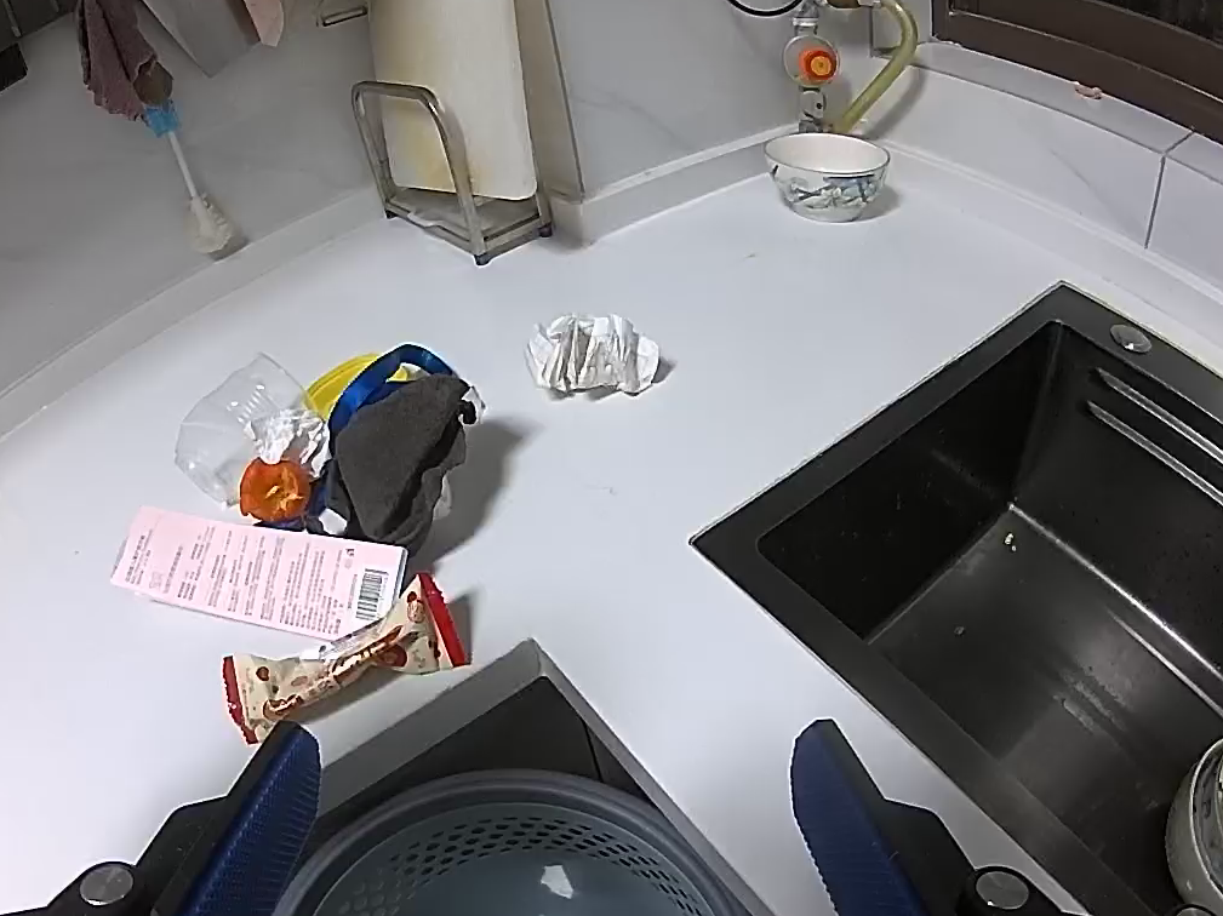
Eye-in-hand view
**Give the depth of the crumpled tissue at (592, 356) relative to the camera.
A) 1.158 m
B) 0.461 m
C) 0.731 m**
B)

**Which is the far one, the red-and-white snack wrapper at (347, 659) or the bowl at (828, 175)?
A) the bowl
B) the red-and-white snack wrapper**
A)

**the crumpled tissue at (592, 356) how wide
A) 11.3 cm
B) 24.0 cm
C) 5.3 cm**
C)

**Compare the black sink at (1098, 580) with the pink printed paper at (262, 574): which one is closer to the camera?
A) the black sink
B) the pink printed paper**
B)

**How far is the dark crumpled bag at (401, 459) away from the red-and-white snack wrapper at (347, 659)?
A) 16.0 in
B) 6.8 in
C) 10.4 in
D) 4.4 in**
D)

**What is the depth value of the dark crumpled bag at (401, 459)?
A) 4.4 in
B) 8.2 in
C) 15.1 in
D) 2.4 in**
C)

